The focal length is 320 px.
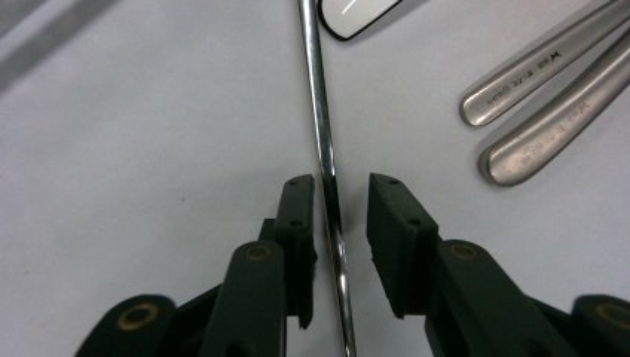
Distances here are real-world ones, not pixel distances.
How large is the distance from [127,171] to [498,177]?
0.421 ft

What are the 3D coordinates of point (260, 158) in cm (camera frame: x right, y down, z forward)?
(-1.8, -0.7, 10.9)

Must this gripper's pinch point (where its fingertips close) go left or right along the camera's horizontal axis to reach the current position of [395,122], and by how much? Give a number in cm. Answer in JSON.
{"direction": "right", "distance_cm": 1.8}

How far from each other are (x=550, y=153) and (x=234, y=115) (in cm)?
11.2

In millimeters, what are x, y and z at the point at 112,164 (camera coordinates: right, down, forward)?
(-67, -5, 106)

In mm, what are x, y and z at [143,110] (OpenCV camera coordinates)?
(-56, -22, 105)

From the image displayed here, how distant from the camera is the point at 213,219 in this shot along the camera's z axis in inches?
4.33

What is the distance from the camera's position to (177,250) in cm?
11.0

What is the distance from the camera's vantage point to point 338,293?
116 mm

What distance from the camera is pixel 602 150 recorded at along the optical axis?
0.387 feet

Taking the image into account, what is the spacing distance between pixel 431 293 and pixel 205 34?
101 millimetres

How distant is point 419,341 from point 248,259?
88mm

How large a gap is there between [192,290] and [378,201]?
73 millimetres

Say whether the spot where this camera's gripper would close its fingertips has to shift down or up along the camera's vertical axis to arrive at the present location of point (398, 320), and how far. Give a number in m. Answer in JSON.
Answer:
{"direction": "down", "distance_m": 0.046}

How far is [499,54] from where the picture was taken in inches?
4.41

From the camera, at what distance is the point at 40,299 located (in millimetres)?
108

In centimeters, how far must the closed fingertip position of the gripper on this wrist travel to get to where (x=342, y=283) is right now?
3.1

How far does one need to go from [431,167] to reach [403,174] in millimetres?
11

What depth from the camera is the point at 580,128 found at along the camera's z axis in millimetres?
113

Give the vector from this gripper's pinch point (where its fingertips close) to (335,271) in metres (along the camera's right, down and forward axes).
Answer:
(-0.003, 0.027, 0.003)

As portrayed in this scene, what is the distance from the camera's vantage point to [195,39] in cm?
10.5

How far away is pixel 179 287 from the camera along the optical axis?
11.1cm
